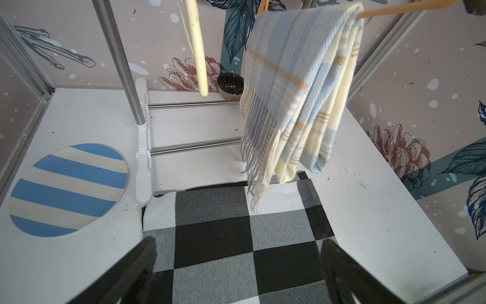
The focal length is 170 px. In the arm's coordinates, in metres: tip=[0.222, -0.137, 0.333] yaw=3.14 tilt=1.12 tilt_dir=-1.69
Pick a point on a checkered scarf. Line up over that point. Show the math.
Checkered scarf: at (302, 45)
Spot straight below the gripper: (204, 273)
Gap right in the image ~ 0.072 m
Gap up in the image ~ 0.197 m
Image right, in the arm's axes = (cos(yaw), sin(yaw)) = (cos(3.14), sin(3.14)) = (-1.000, 0.002)
Image up, in the arm's axes = (-sin(yaw), cos(yaw)) = (-0.002, -1.000)
Move = gap right * image right + gap up * image up = 0.072 * (-1.000, 0.002) + 0.197 * (-0.002, -1.000) = (-0.072, -0.197) m
New position = tip + move = (0.222, -0.137) + (-0.072, -0.197) = (0.150, -0.334) m
Length of the move = sqrt((-0.072)**2 + (-0.197)**2) = 0.210 m
Lined up already (within 0.02 m)? 0.210 >= 0.02, so no
